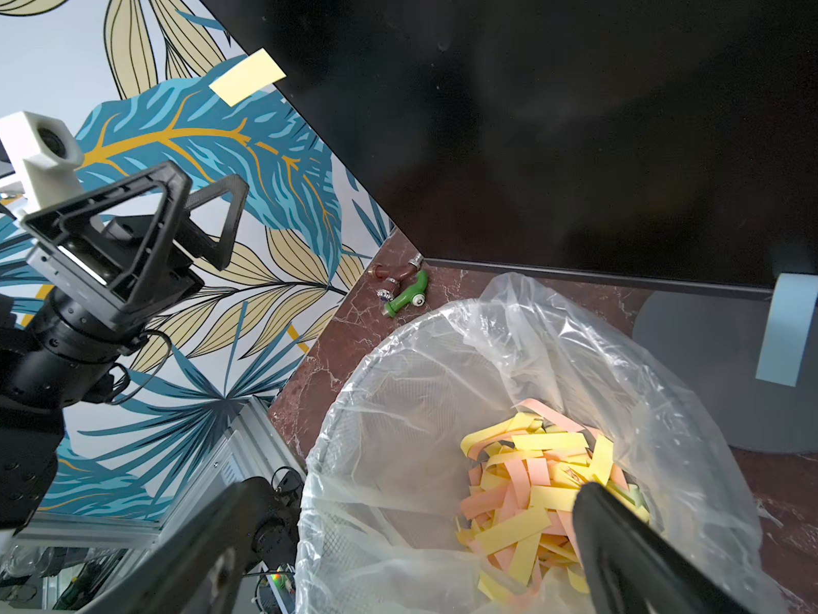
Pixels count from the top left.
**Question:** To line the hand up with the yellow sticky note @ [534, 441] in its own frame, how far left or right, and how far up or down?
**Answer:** It's 13.0cm to the right and 20.3cm down.

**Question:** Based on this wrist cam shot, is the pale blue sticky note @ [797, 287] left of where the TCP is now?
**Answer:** No

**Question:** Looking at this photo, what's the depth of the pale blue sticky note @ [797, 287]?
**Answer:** 22.0cm, roughly.

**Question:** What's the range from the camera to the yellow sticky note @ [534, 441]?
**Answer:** 37.2cm.

